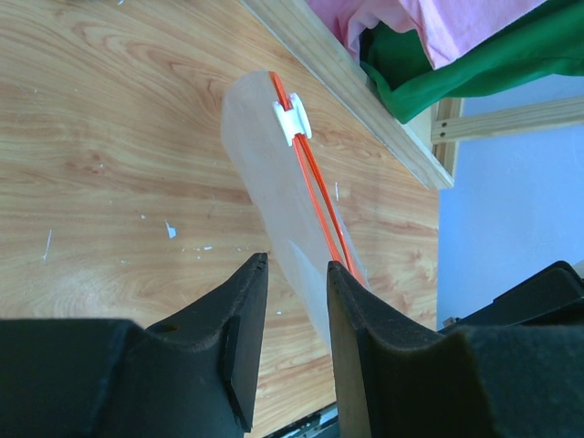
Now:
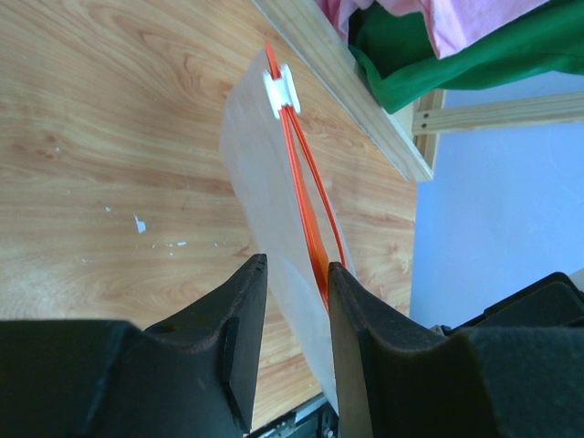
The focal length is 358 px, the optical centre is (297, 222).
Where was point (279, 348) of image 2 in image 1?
[302, 349]
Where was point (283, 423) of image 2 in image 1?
[307, 424]
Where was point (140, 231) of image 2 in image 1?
[171, 236]
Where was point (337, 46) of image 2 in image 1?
[348, 64]
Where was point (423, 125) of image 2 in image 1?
[442, 134]
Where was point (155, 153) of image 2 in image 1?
[183, 167]
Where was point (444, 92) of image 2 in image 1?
[462, 100]
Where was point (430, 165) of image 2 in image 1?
[450, 173]
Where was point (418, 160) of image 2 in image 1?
[436, 168]
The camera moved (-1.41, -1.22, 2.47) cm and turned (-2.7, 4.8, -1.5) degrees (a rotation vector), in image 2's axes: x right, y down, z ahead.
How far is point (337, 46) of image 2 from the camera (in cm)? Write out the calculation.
In image 1: (348, 64)
Lens distortion: small
Corrected for the turn = (348, 64) rotated by (2.7, -4.8, 1.5) degrees = (323, 46)
Disparity in x = 323 − 337 = -14 px
Pixels from centre = 323 − 297 = 26 px
Depth = (focal length × move right − pixels from centre × move ahead) / disparity = (358 × (-1.41) − 26 × 2.47) / (-14) = (-504.78 − 64.22) / (-14) = -569 / (-14) = 40.6 cm
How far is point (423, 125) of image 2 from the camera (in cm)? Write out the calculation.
In image 1: (442, 134)
Lens distortion: small
Corrected for the turn = (442, 134) rotated by (2.7, -4.8, 1.5) degrees = (412, 122)
Disparity in x = 412 − 423 = -11 px
Pixels from centre = 412 − 297 = 115 px
Depth = (focal length × move right − pixels from centre × move ahead) / disparity = (358 × (-1.41) − 115 × 2.47) / (-11) = (-504.78 − 284.05) / (-11) = -788.83 / (-11) = 71.7 cm
